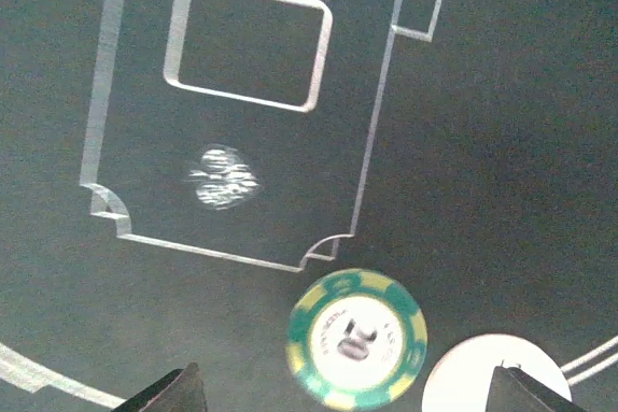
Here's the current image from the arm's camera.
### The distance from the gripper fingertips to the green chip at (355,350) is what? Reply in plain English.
Measured at the fingertips, my distance to the green chip at (355,350) is 2.5 centimetres.

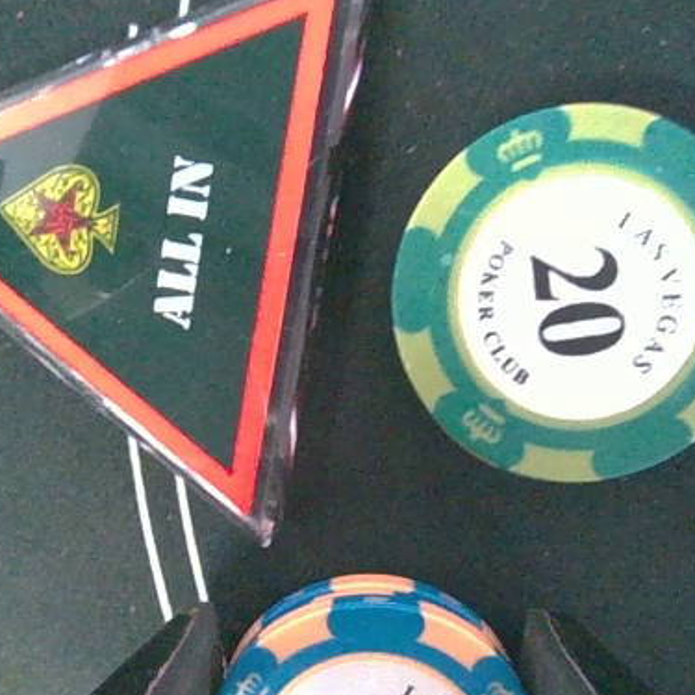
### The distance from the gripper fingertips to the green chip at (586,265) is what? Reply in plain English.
Measured at the fingertips, my distance to the green chip at (586,265) is 5.6 centimetres.

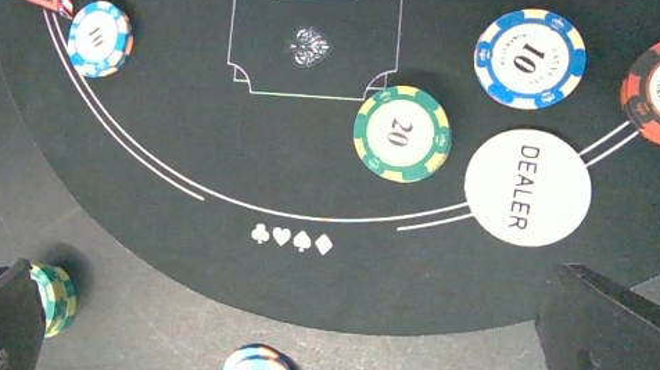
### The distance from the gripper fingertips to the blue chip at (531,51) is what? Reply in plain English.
Measured at the fingertips, my distance to the blue chip at (531,51) is 16.3 centimetres.

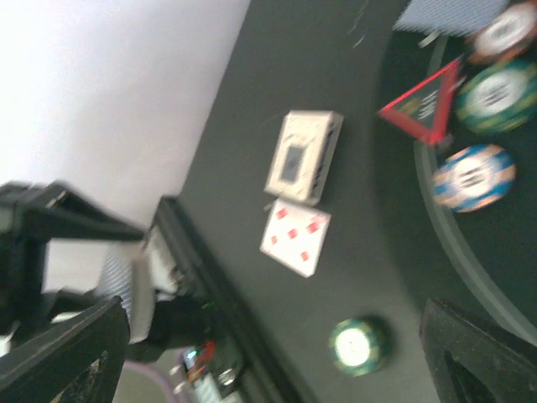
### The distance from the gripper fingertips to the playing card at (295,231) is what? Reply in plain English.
Measured at the fingertips, my distance to the playing card at (295,231) is 25.7 centimetres.

